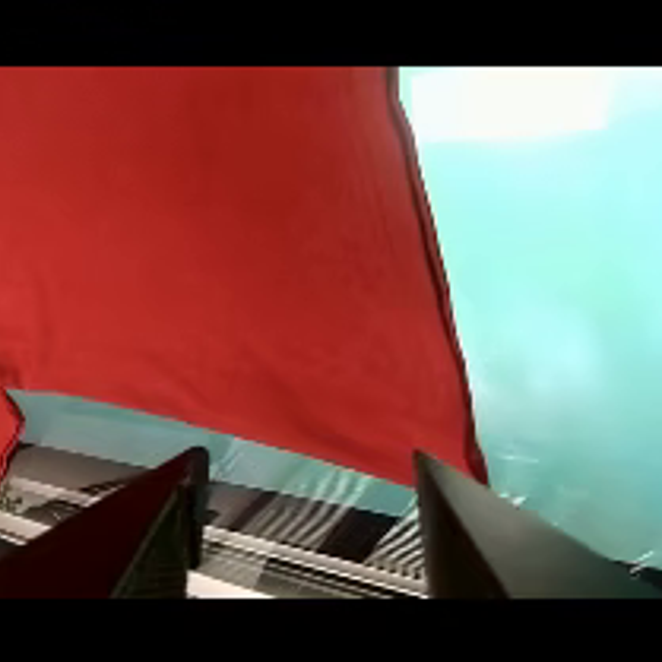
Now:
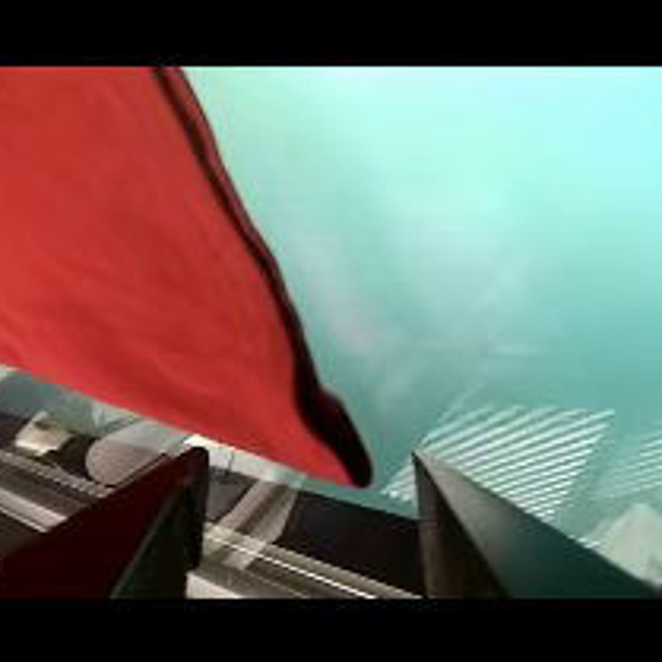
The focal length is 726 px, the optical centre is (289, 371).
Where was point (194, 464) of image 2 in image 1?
on the gripper
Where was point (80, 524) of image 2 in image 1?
on the gripper
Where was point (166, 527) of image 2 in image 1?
on the gripper
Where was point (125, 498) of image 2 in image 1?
on the gripper
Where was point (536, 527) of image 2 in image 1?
on the gripper
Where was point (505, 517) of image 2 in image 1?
on the gripper
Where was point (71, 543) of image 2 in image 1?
on the gripper
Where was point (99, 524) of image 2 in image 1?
on the gripper
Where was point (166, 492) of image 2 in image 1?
on the gripper
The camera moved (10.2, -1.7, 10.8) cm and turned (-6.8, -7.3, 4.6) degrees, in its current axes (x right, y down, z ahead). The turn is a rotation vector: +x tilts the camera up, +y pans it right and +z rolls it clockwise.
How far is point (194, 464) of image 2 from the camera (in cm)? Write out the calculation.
Match in image 1: it moves with the camera, so can't triangulate
Estimated depth ≈ 15.3 cm
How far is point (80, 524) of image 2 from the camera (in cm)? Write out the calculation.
Match in image 1: it moves with the camera, so can't triangulate
Estimated depth ≈ 12.1 cm
